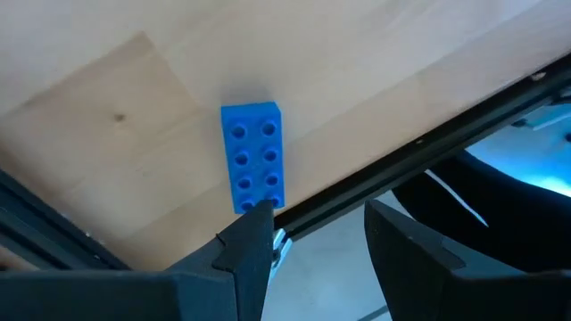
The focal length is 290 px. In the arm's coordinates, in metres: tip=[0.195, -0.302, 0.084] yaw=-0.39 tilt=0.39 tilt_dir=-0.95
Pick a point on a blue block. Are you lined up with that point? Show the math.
Blue block: pixel (252, 119)
Going straight down, the gripper lands at: (268, 141)
Error right in the picture: about -0.007 m
Error up in the picture: about 0.012 m
Picture right, in the arm's axes = (cos(yaw), sin(yaw)) = (cos(-0.39), sin(-0.39)) = (0.925, -0.380)
Picture up, in the arm's axes = (-sin(yaw), cos(yaw)) = (0.380, 0.925)
Move = error right * picture right + error up * picture up = -0.007 * (0.925, -0.380) + 0.012 * (0.380, 0.925) = (-0.002, 0.014) m
Goal = tip + move = (0.195, -0.302) + (-0.002, 0.014) = (0.193, -0.288) m
Distance to move = sqrt((-0.002)^2 + 0.014^2) = 0.014 m
Lined up (within 0.02 m)? 0.014 < 0.02, so yes
